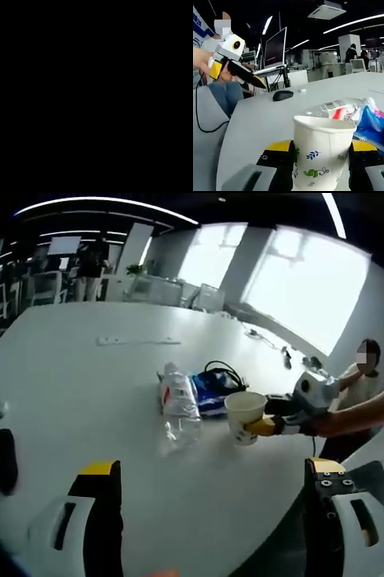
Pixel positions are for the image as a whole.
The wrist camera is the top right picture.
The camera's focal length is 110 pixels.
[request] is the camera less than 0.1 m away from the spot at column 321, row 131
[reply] Yes.
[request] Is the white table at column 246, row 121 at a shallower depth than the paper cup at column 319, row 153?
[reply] No.
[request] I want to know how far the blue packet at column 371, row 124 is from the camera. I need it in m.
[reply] Roughly 0.150 m.
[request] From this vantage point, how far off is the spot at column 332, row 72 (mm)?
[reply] Roughly 4527 mm.
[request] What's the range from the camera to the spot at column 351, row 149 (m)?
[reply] Roughly 0.080 m.
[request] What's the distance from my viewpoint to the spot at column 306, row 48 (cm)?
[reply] Roughly 508.9 cm.
